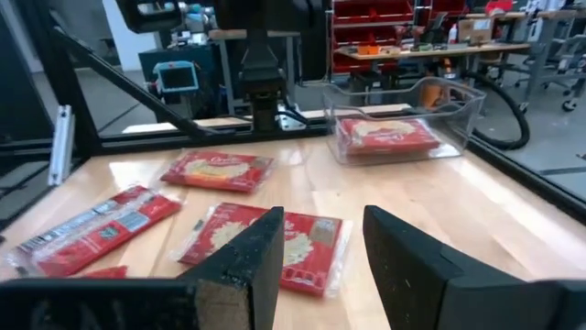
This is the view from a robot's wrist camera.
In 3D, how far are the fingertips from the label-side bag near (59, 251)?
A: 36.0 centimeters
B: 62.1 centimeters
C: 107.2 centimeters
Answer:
A
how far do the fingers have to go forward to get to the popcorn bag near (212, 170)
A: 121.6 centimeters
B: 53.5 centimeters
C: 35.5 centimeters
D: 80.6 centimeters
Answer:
C
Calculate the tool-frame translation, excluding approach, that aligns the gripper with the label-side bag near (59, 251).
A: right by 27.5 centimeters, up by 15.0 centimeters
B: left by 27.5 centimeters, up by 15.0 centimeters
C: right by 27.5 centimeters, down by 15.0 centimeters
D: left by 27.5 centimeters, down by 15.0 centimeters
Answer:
D
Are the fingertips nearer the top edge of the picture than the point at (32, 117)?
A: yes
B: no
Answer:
B
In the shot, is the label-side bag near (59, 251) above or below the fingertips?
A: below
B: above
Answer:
A
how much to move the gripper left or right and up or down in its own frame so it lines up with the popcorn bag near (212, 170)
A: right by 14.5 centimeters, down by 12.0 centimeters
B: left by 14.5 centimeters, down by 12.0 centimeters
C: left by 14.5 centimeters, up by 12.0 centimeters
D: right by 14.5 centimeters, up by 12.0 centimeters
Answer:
B
